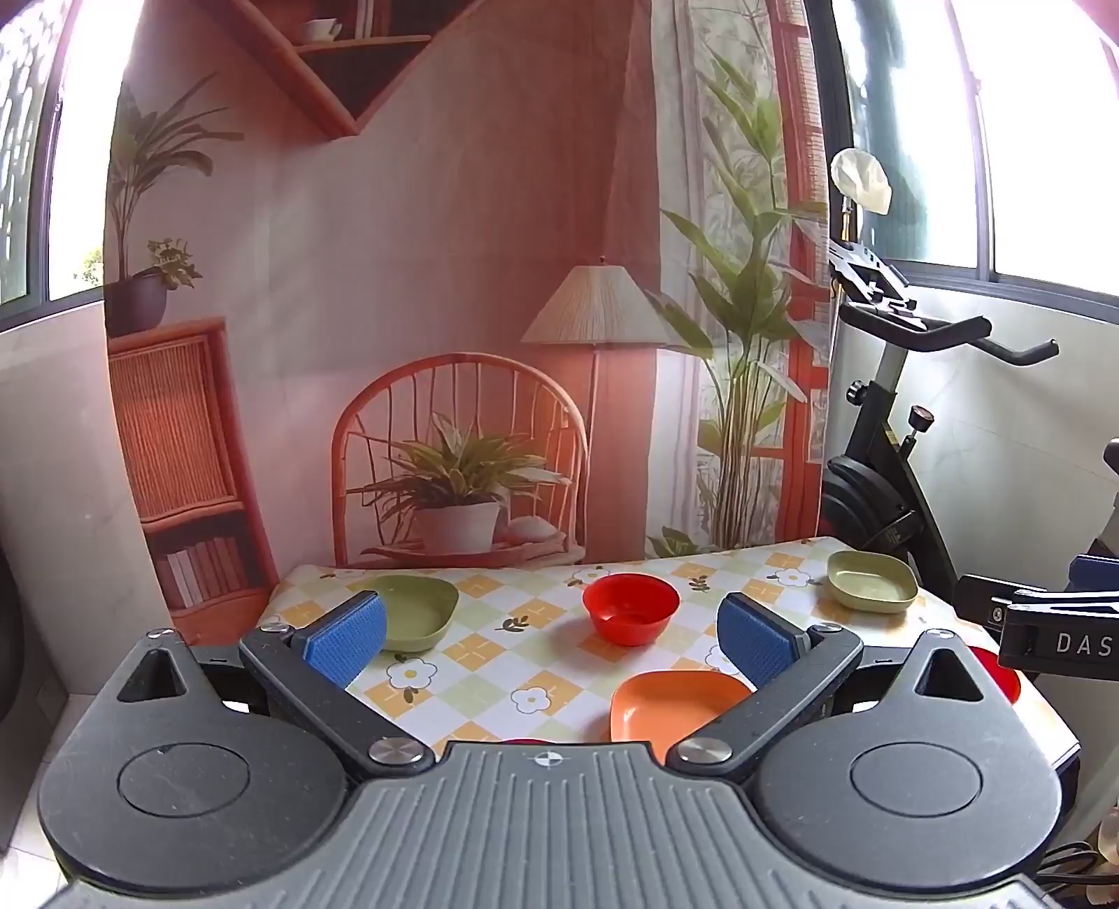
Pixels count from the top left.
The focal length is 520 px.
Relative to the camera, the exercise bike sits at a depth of 96.5 cm.
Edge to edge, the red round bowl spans 11.3 cm.
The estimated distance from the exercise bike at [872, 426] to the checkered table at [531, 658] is 86.5 cm.
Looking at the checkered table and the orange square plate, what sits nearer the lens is the orange square plate.
